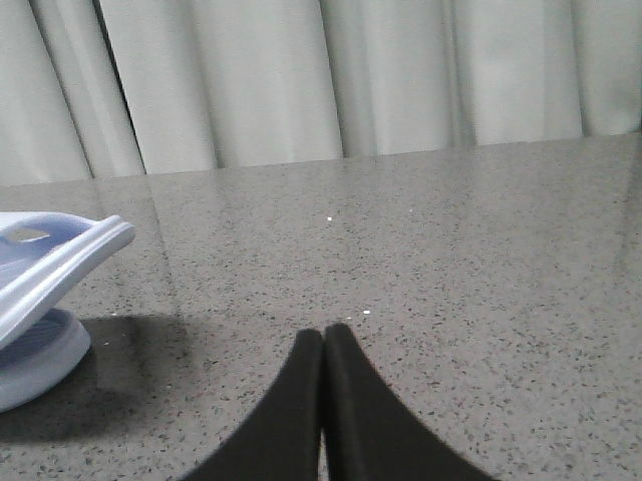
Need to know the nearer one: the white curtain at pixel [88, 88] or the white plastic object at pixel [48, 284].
white plastic object
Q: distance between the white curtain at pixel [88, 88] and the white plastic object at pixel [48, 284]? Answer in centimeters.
51.7
